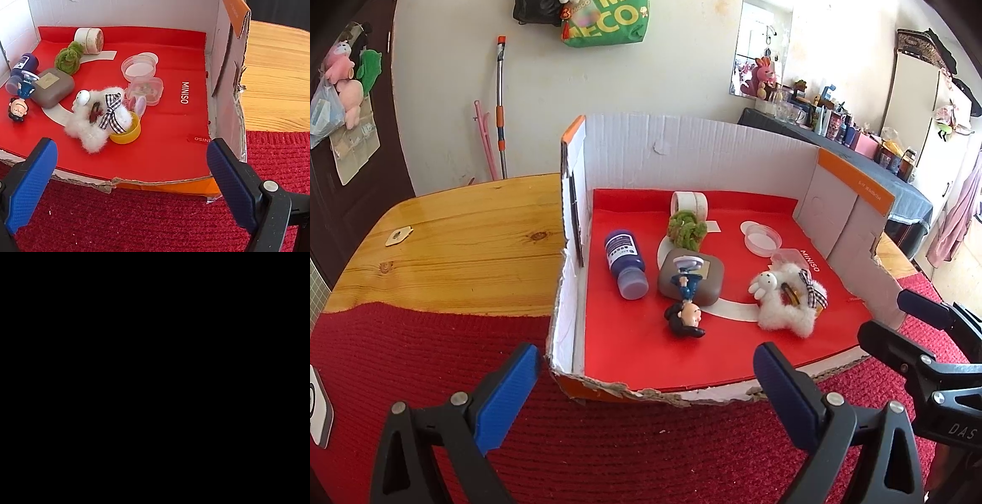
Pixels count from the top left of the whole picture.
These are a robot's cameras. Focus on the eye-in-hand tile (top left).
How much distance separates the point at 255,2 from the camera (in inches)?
37.50

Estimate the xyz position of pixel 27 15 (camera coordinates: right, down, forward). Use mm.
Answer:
(-191, -158, 250)

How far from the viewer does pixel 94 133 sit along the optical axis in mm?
169

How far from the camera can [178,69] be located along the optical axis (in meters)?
0.25

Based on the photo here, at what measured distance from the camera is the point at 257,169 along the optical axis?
17.7 centimetres

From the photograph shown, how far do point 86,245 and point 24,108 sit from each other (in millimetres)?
143

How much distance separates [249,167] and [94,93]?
149mm

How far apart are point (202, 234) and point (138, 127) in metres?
0.10

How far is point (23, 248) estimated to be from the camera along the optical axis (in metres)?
0.13

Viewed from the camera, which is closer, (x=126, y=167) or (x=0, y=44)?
(x=126, y=167)

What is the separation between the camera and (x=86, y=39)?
0.25m

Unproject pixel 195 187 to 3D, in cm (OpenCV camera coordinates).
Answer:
(2.5, 3.8, 12.7)

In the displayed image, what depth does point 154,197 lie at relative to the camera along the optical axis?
0.537 feet

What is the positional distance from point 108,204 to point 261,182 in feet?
0.39

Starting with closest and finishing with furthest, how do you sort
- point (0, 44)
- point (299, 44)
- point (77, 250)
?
point (77, 250) → point (0, 44) → point (299, 44)

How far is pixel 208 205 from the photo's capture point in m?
0.16

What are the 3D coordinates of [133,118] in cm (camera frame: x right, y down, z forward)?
(-1.8, -0.6, 18.7)

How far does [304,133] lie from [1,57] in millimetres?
385

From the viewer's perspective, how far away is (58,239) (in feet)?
0.45

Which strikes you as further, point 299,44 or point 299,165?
point 299,44

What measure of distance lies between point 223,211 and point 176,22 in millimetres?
224

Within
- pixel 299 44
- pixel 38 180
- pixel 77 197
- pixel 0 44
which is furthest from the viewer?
pixel 299 44

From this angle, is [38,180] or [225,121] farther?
[225,121]
